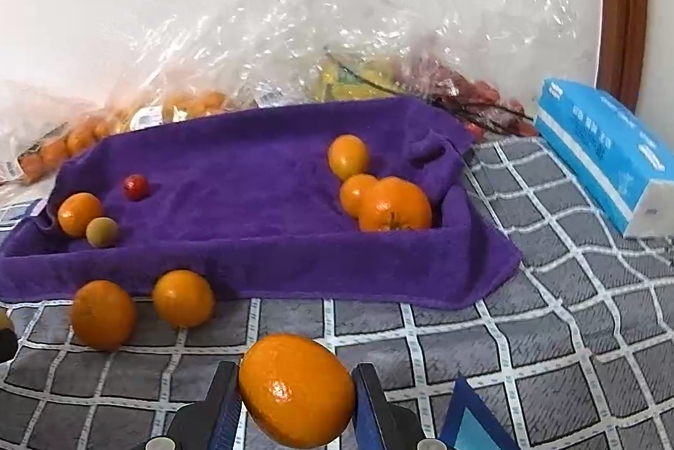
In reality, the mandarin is 3.6 cm wide.
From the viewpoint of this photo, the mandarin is 10.1 cm away.
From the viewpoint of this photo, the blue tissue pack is 20.5 cm away.
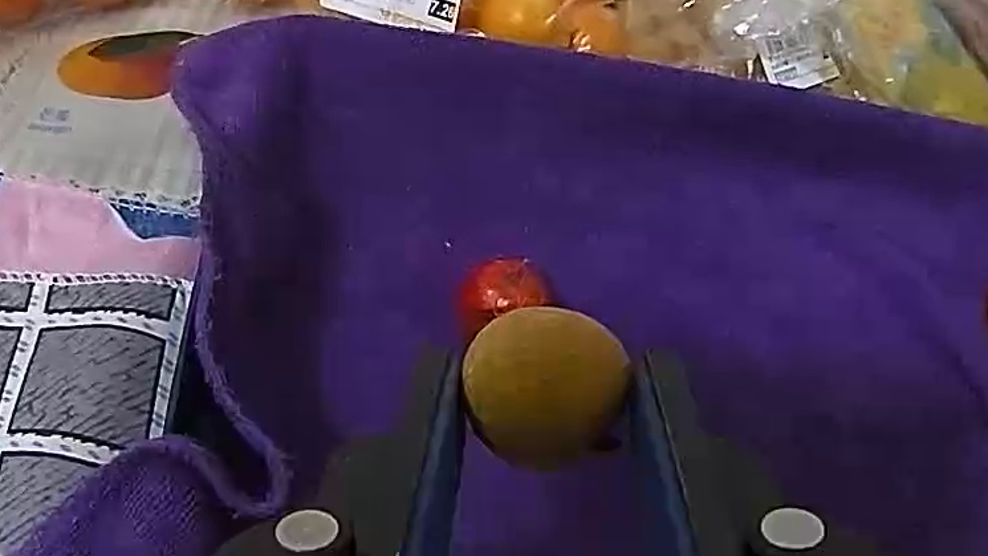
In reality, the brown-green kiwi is 2.3 cm wide.
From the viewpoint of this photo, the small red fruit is 20.6 cm away.
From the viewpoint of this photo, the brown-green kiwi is 10.8 cm away.
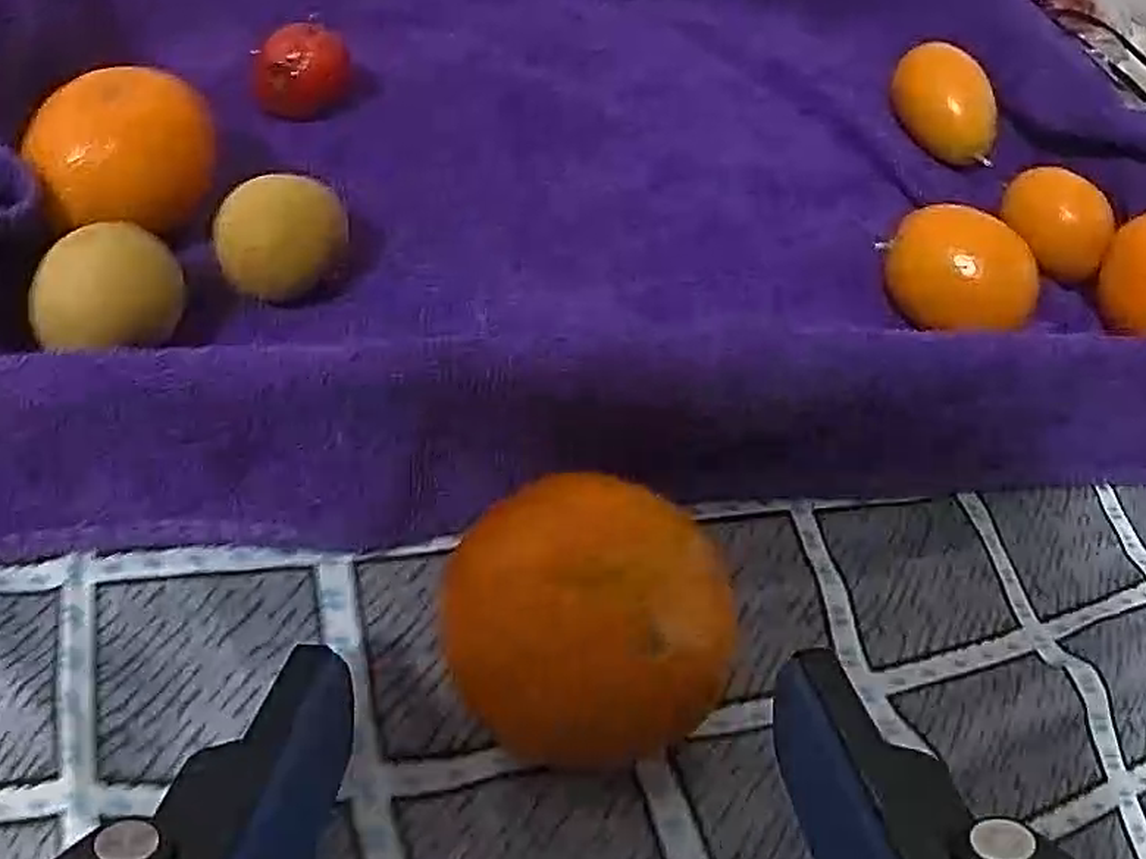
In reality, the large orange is 4.0 cm wide.
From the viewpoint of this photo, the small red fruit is 19.5 cm away.
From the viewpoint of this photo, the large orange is 11.1 cm away.
